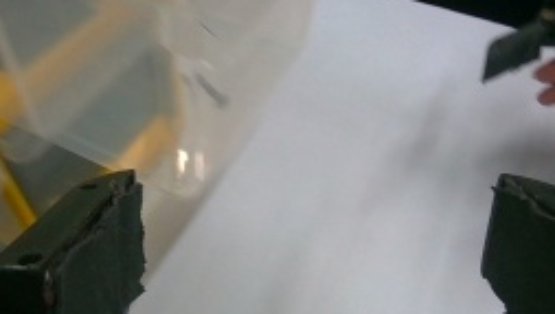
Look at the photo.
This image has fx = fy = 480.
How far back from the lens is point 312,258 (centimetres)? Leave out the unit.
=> 29.0
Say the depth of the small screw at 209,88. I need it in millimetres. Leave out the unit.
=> 143
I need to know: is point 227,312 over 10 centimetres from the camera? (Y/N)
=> Y
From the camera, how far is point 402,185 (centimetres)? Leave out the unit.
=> 33.4
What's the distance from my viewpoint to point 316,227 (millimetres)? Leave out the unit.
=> 306
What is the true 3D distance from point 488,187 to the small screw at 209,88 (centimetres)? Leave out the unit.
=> 26.2
